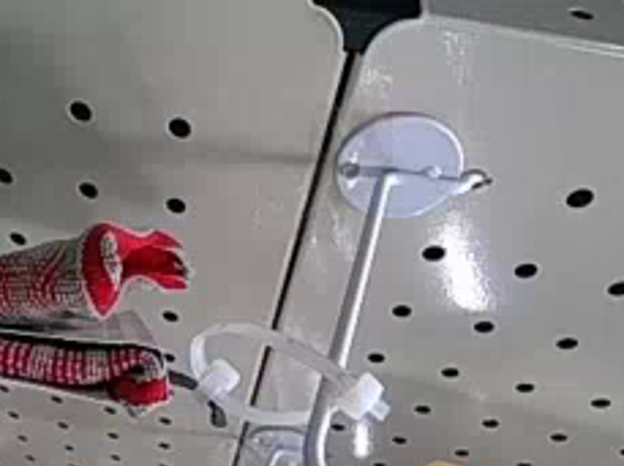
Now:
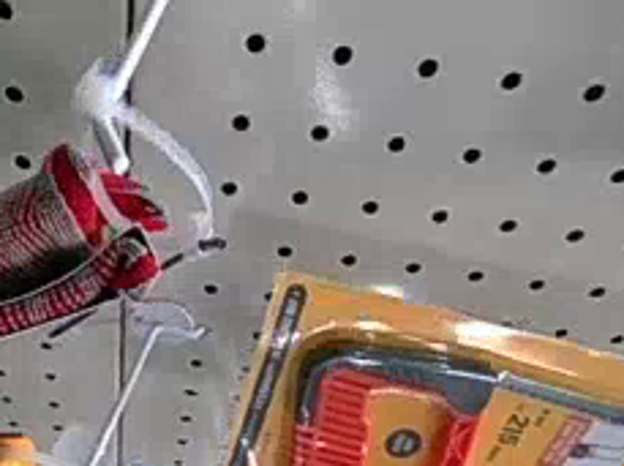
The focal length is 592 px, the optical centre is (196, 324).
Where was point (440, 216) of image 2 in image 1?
[602, 400]
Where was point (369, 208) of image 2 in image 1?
[524, 385]
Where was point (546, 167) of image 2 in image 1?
out of view
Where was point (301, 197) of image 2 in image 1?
[452, 370]
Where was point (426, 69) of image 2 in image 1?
[620, 285]
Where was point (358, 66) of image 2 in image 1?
[543, 280]
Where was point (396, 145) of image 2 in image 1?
[569, 342]
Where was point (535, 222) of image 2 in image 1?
out of view
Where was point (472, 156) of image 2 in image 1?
out of view
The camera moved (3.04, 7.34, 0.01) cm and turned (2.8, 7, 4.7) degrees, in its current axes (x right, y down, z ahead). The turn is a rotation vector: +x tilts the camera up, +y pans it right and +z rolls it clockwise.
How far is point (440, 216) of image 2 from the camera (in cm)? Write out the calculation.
Same point in image 1: (602, 400)
Lens distortion: small
Without the rotation = (602, 400) rotated by (-2.8, -7, -4.7) degrees = (511, 394)
Parallax in y = 394 - 216 = 178 px
Pixels from centre = 394 - 324 = 70 px
Depth = (focal length * move down - pixels from centre * move ahead) / parallax = (592 * 7.34 - 70 * 0.01) / 178 = (4345.28 - 0.7) / 178 = 4344.58 / 178 = 24.4 cm
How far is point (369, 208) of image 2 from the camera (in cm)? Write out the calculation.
Same point in image 1: (524, 385)
Lens distortion: small
Without the rotation = (524, 385) rotated by (-2.8, -7, -4.7) degrees = (441, 387)
Parallax in y = 387 - 208 = 179 px
Pixels from centre = 387 - 324 = 63 px
Depth = (focal length * move down - pixels from centre * move ahead) / parallax = (592 * 7.34 - 63 * 0.01) / 179 = (4345.28 - 0.63) / 179 = 4344.65 / 179 = 24.3 cm
